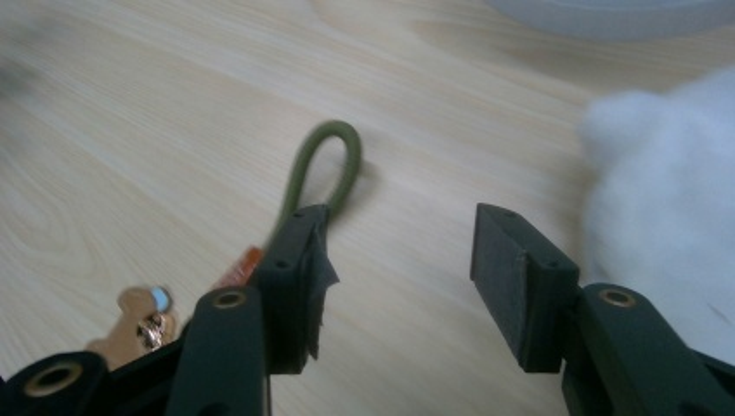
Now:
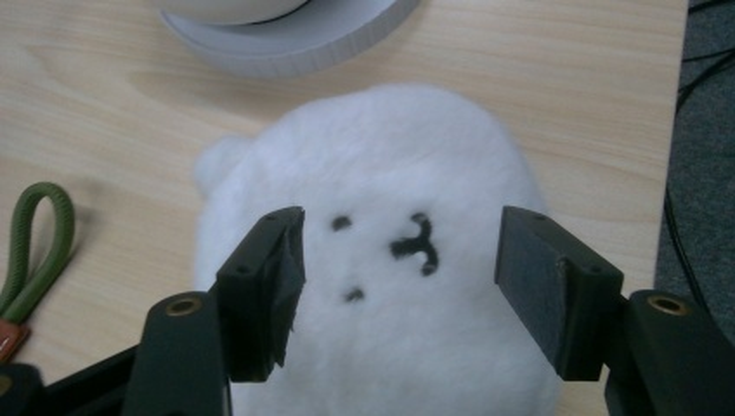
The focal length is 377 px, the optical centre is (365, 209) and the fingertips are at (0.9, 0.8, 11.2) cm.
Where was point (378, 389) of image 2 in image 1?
out of view
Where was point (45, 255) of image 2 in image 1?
[323, 199]
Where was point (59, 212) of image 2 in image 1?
[351, 154]
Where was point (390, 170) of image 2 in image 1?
out of view
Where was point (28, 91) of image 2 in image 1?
[296, 31]
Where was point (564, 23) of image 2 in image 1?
out of view
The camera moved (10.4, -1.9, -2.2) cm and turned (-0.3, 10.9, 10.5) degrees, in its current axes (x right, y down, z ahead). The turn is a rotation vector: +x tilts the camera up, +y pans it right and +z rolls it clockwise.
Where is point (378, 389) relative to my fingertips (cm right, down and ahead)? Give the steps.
In image 1: out of view, so can't triangulate
Depth ≈ 14.5 cm
Right of the camera = (x - centre x) × depth / focal length = (378 - 365) × 14.5 / 377 = 0.5 cm
Down from the camera = (y - centre y) × depth / focal length = (389 - 209) × 14.5 / 377 = 6.9 cm
From the fingertips = (right, down, depth) - fingertips = (0.5, 6.9, 14.5) - (0.9, 0.8, 11.2) = (-0.4, 6.1, 3.3) cm
If I closed now, would that point be between the fingertips? no
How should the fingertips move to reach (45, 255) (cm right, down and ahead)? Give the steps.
In image 1: (323, 199)
Lens distortion: small
With the camera's turn undone = (323, 199) rotated by (0.3, -10.9, -10.5) degrees = (247, 211)
Disparity in x = 247 - 45 = 202 px
Pixels from centre = 247 - 365 = -118 px
Depth = (focal length × move right - pixels from centre × move ahead) / disparity = (377 × 10.4 - (-118) × (-2.2)) / 202 = (3920.8 - 259.6) / 202 = 3661.2 / 202 = 18.1 cm
Right of the camera = (x - centre x) × depth / focal length = (45 - 365) × 18.1 / 377 = -15.4 cm
Down from the camera = (y - centre y) × depth / focal length = (255 - 209) × 18.1 / 377 = 2.2 cm
From the fingertips = (right, down, depth) - fingertips = (-15.4, 2.2, 18.1) - (0.9, 0.8, 11.2) = (-16.3, 1.4, 6.9) cm
If I closed now, would that point be between the fingertips? no
